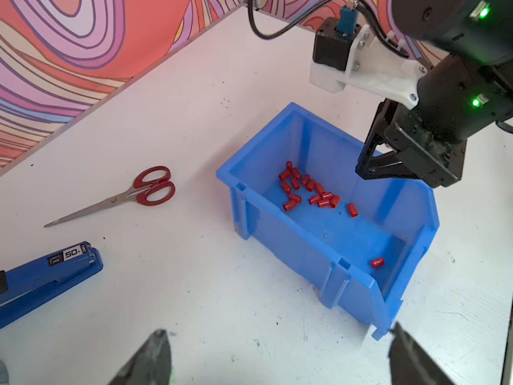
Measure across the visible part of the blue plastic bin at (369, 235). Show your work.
Actual size ~ 24.0 cm
Edge pixels: (237, 152), (414, 270)
Apparent size = sqrt((414 - 237)**2 + (270 - 152)**2) = 213 px
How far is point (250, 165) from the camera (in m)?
0.414
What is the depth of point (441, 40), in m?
0.177
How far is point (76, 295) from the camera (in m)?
0.397
